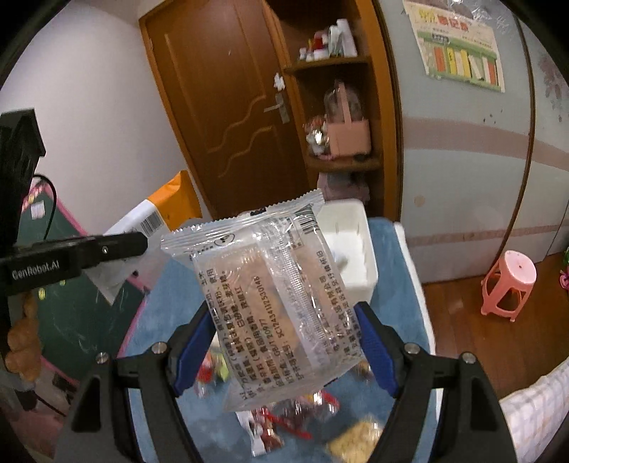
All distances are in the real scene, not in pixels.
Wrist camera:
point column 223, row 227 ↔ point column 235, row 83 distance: 137.5 cm
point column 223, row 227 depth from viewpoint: 11.6 cm
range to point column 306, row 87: 99.7 cm
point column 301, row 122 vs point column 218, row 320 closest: Point column 218, row 320
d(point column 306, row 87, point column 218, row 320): 130.6 cm
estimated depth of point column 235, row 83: 103.9 cm
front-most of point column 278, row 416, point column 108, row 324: Point column 278, row 416
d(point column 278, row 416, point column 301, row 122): 134.6 cm
